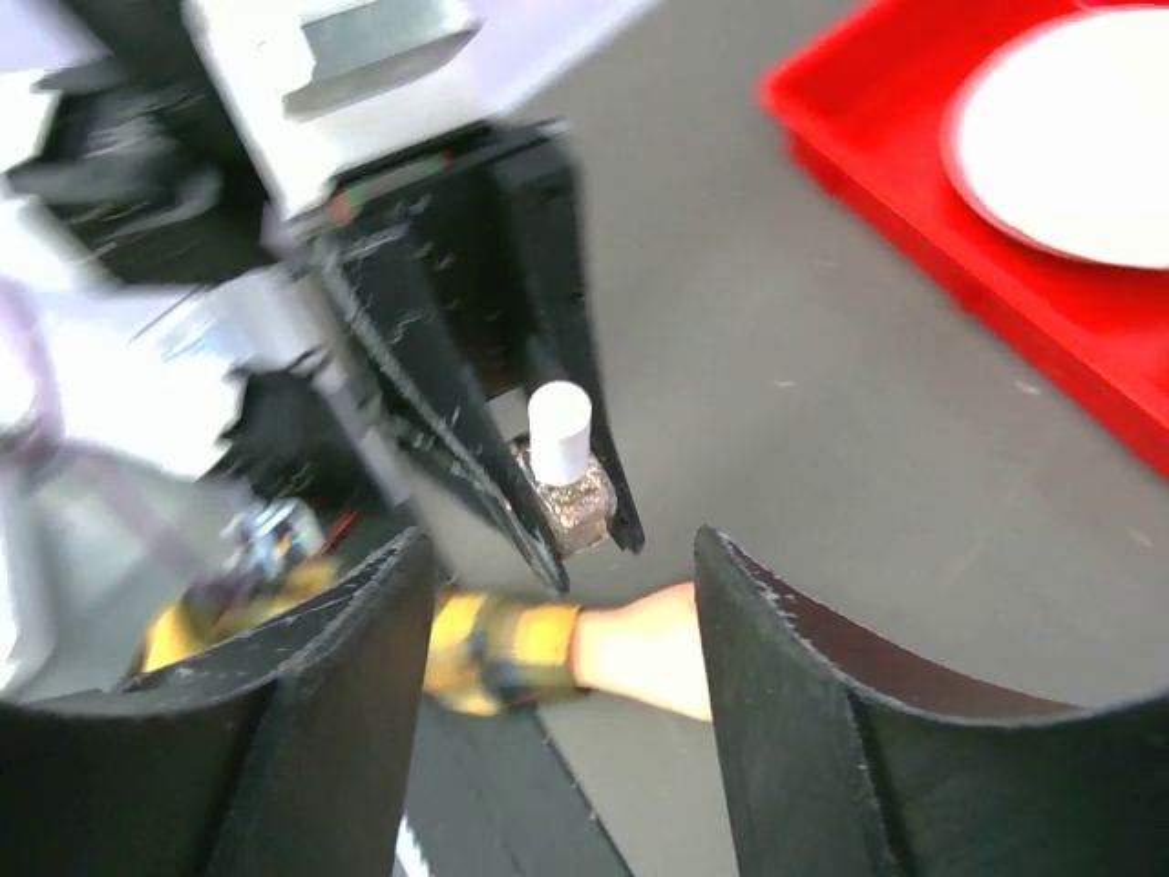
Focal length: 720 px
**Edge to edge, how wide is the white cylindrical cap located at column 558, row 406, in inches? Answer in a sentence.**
The white cylindrical cap located at column 558, row 406 is approximately 0.6 in in width.

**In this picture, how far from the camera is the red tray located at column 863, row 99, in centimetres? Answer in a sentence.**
The red tray located at column 863, row 99 lies at roughly 58.5 cm from the camera.

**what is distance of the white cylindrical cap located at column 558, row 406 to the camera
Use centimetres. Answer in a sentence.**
The depth of the white cylindrical cap located at column 558, row 406 is 17.6 cm.

